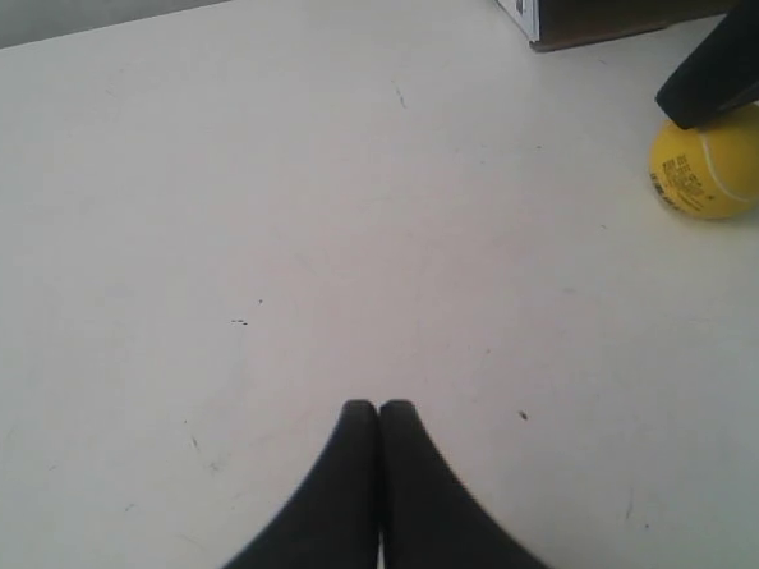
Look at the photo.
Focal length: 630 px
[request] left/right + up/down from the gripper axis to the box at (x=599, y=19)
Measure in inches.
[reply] right: 6.4 in, then up: 3.4 in
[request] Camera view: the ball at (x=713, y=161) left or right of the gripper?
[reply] right
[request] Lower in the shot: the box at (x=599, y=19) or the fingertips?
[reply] the fingertips
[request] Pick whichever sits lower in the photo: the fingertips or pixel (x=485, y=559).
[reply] pixel (x=485, y=559)
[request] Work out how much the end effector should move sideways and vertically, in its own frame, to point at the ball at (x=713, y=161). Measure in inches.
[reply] right: 6.1 in, then up: 0.8 in
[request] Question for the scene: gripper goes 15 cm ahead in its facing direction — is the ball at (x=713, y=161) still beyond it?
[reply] yep
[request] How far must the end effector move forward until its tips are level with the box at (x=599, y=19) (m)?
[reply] 0.382 m
